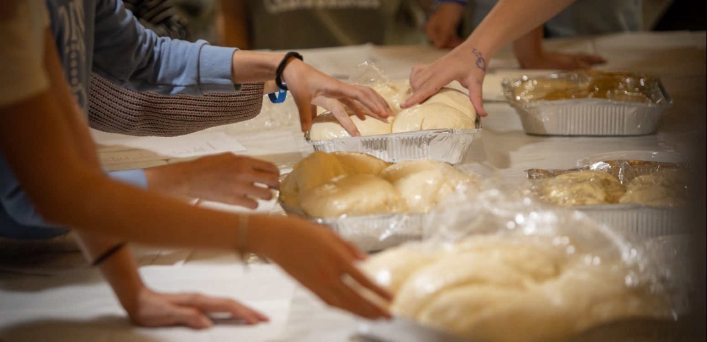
[request] Next: overall length of the aluminum foil tray at x=405, y=145.
[reply] I'd say 22.5 centimetres.
[request] Please tell me how long the dough ball at x=352, y=198 is.
[reply] Best guess, 11.1 centimetres.
[request] Quick one: depth of the blue sleeve cuff at x=216, y=69?
[reply] 120.9 centimetres.
[request] For this image, determine the depth of the dough ball at x=352, y=198.
[reply] The camera is 94.5 centimetres from the dough ball at x=352, y=198.
